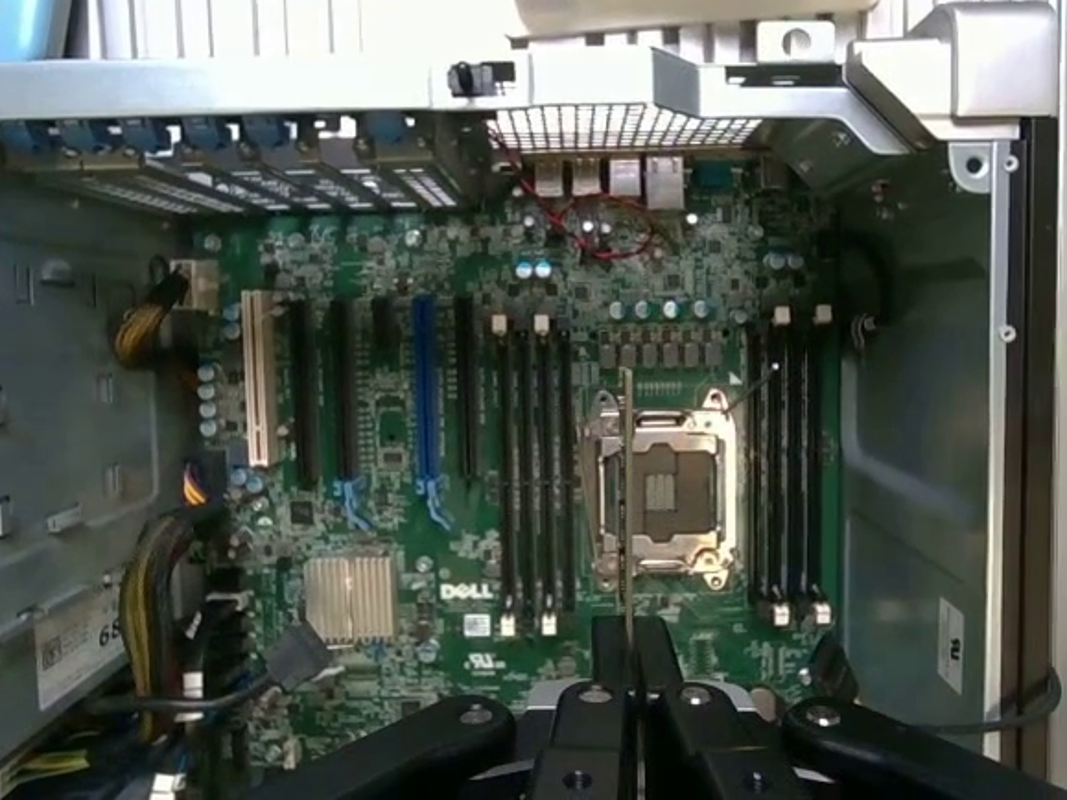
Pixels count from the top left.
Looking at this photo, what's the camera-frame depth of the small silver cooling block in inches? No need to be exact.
~14in
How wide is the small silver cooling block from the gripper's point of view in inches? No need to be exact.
~2in
